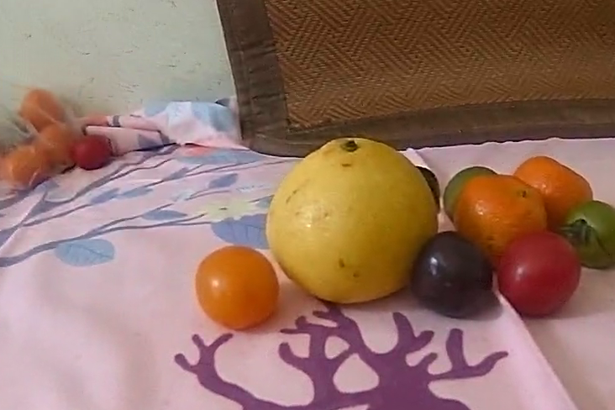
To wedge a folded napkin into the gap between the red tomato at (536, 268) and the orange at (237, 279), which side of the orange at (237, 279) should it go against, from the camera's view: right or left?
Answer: right
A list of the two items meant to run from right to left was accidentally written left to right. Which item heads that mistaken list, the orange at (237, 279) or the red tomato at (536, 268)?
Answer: the orange
